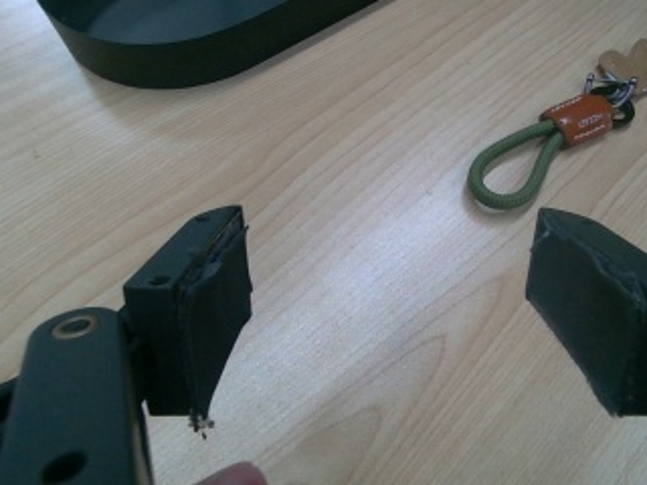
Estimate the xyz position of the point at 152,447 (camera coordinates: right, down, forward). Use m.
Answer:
(-0.062, 0.075, 0.164)

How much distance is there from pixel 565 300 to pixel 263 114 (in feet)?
0.632

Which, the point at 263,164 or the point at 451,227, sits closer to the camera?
the point at 451,227

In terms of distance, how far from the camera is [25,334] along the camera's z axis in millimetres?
189

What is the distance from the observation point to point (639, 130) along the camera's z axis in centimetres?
22.6

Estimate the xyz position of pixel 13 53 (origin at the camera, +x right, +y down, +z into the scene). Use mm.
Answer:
(-182, -112, 275)

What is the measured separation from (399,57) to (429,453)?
0.707 feet

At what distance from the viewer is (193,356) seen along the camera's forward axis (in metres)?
0.082

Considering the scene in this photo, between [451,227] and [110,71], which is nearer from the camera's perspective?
[451,227]

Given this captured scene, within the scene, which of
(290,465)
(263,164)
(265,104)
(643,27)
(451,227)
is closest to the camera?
(290,465)

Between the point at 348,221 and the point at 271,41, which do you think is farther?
the point at 271,41

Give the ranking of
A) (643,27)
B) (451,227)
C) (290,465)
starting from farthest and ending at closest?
1. (643,27)
2. (451,227)
3. (290,465)

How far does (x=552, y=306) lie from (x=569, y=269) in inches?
0.44

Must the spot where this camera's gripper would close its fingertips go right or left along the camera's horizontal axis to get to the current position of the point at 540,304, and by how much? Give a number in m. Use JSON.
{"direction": "right", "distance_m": 0.039}

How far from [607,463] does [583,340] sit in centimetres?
10.4

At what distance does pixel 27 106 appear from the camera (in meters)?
0.253

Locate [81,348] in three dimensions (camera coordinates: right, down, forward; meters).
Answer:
(-0.038, 0.017, 0.073)

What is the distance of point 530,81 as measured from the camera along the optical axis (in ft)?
0.811

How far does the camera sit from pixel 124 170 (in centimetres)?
22.8

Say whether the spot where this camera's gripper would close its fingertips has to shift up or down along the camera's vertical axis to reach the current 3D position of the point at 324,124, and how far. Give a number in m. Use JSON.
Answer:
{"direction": "up", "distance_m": 0.059}

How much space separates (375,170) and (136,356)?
164 millimetres

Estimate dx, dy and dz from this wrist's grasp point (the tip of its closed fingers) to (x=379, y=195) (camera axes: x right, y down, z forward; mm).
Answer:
(13, -19, 106)

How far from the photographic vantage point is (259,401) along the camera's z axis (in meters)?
0.170

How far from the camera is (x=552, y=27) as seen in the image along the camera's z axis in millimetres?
271

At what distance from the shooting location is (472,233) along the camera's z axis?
200 millimetres

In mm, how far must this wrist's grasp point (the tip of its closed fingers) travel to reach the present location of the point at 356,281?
87

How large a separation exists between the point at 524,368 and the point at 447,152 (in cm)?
11.3
